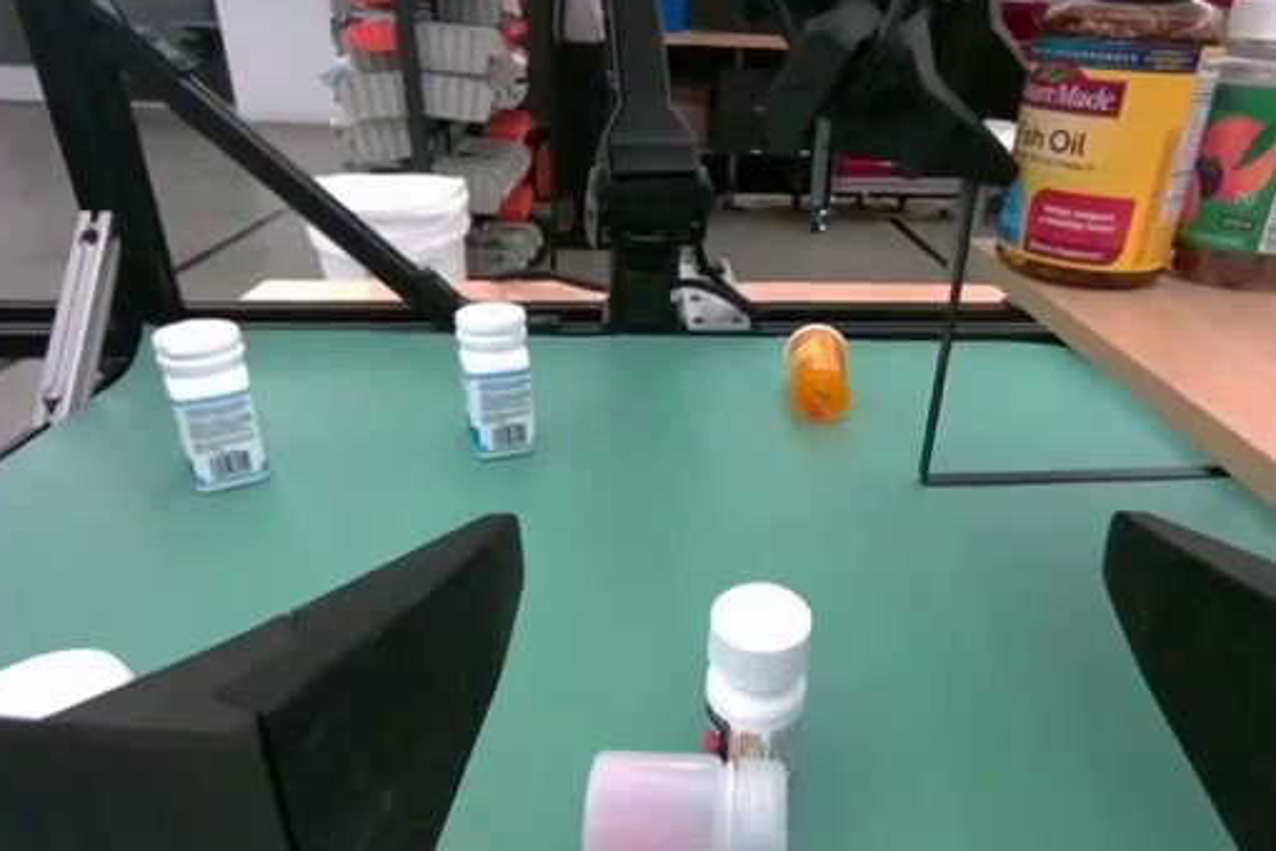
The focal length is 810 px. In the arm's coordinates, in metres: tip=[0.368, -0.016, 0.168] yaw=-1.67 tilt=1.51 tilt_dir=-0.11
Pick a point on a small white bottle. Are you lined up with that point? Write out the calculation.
Small white bottle: at (761, 621)
Where the gripper would land if it went straight down: below the image
Gap right in the image ≈ 0.002 m
Gap up in the image ≈ 0.123 m
Image right, in the arm's axes = (cos(yaw), sin(yaw)) = (cos(-1.67), sin(-1.67)) = (-0.099, -0.995)
Image up, in the arm's axes = (-sin(yaw), cos(yaw)) = (0.995, -0.099)
Move = gap right × image right + gap up × image up = 0.002 × (-0.099, -0.995) + 0.123 × (0.995, -0.099) = (0.122, -0.014) m
Goal = tip + move = (0.368, -0.016) + (0.122, -0.014) = (0.490, -0.030) m
Length of the move = √(0.122² + (-0.014)²) = 0.123 m
Lined up (within 0.02 m)? 0.123 ≥ 0.02, so no
